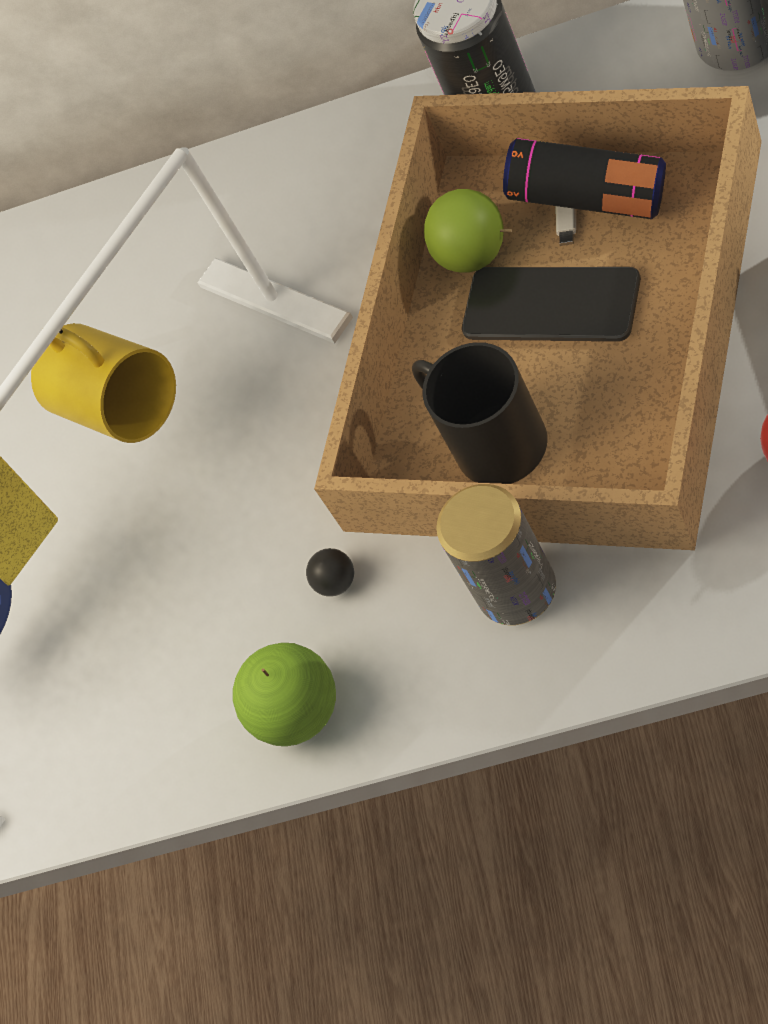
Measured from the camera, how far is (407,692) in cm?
163.5

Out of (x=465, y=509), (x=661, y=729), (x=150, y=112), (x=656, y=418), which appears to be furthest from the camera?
(x=661, y=729)

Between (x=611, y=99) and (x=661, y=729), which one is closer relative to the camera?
(x=611, y=99)

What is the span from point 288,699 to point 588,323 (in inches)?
16.54

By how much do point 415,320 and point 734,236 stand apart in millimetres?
289

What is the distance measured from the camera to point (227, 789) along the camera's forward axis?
5.390 feet

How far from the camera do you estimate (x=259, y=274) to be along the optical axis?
181.9 cm

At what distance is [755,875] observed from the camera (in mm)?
2215

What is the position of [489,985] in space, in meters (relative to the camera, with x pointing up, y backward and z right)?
(-0.519, -2.248, 0.116)

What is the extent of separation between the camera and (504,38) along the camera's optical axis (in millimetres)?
1786

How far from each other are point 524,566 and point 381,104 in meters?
0.58

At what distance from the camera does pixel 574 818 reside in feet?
7.58

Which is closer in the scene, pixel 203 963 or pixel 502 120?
pixel 502 120

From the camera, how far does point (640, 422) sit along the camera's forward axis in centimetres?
168.4

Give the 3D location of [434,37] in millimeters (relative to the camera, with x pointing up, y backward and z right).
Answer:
(408, -1765, 43)

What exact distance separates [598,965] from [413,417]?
2.512ft

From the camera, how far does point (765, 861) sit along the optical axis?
7.280 feet
